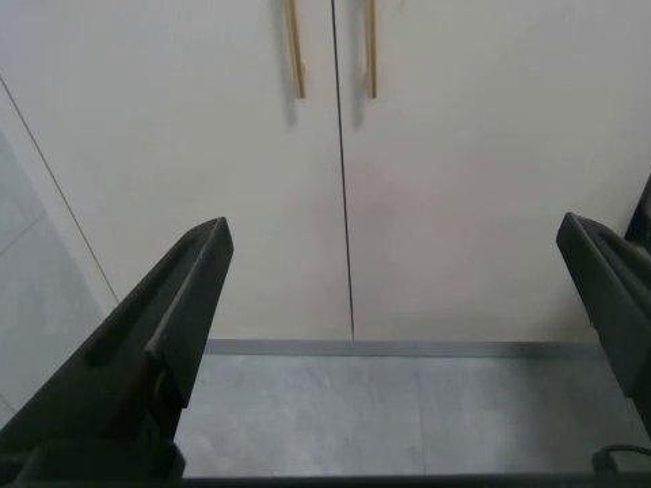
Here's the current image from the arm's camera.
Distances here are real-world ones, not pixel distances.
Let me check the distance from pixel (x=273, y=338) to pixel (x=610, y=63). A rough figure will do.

I get 670mm.

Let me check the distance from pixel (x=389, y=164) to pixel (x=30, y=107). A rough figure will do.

I get 456mm.

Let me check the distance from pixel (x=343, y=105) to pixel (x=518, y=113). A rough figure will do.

I get 212mm.

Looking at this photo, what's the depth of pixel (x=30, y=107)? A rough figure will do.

579mm, roughly.

